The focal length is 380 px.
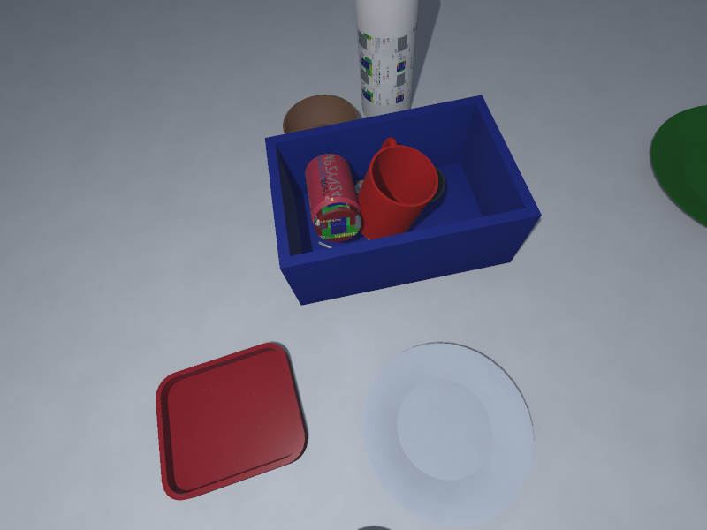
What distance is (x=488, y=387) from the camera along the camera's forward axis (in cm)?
45.7

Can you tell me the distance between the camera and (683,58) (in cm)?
68.5

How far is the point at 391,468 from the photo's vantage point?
1.394 ft

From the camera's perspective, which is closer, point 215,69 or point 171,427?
point 171,427

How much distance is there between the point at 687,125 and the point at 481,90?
1.057 feet

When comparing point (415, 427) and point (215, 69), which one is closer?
point (415, 427)

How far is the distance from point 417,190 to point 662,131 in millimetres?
417

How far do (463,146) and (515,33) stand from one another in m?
0.354

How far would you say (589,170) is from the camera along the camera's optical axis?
59.4 centimetres

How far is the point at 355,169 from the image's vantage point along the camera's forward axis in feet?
1.915

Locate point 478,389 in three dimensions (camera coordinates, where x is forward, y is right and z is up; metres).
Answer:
(0.460, 0.151, -0.151)

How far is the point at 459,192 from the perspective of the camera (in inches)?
23.30

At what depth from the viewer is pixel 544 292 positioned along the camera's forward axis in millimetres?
514

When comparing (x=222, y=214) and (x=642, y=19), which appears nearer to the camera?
(x=222, y=214)

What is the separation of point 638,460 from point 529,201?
0.310 meters

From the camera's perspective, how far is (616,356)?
0.471 metres

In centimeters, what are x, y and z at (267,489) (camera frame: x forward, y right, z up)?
(43.6, -9.9, -25.7)
